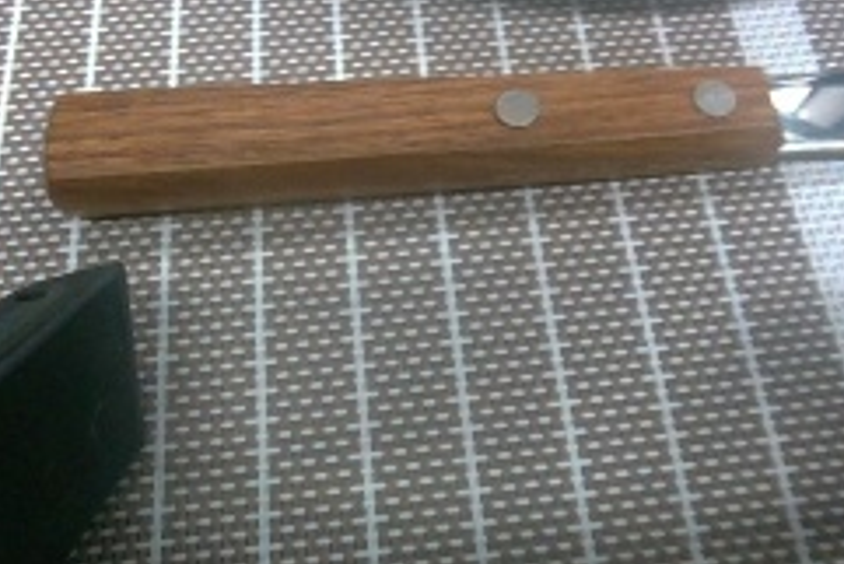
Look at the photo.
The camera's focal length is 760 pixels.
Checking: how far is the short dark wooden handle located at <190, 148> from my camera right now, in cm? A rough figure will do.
10 cm
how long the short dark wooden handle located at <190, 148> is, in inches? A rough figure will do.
4 in
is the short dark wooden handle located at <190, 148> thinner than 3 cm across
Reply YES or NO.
YES
